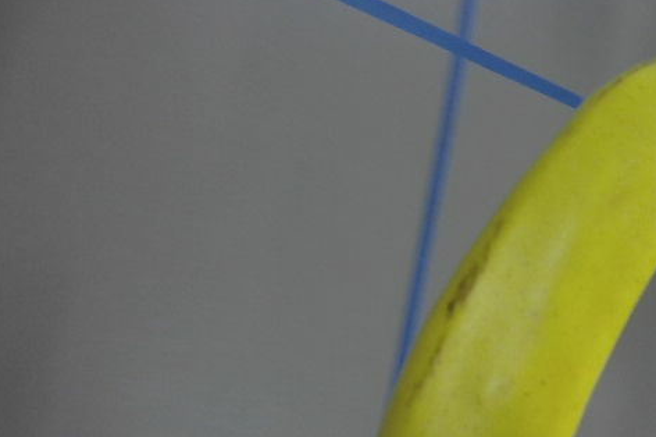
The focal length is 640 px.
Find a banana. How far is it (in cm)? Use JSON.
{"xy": [521, 331], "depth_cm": 11.2}
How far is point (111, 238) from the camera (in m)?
0.277
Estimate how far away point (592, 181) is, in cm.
12.1
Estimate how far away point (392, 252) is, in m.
0.371
